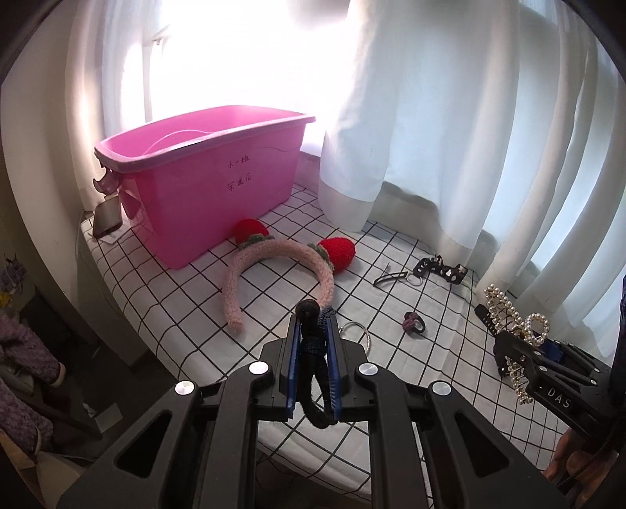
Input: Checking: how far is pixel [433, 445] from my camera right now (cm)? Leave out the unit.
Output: 4.8
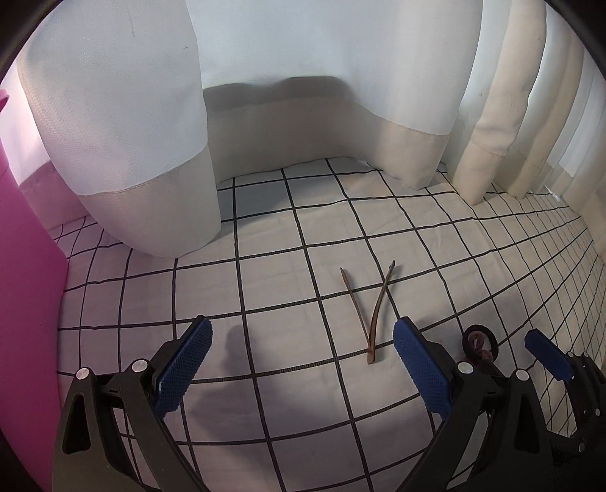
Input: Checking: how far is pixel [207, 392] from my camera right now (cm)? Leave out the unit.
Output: 10.5
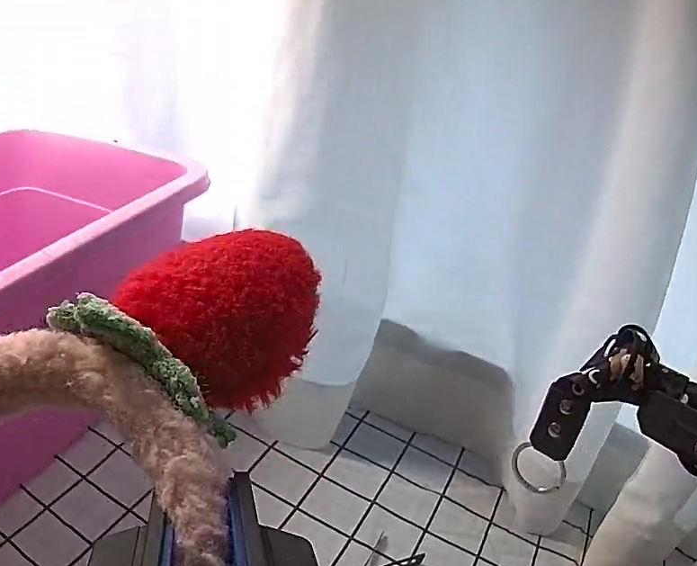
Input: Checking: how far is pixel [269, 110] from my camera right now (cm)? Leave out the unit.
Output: 33.1
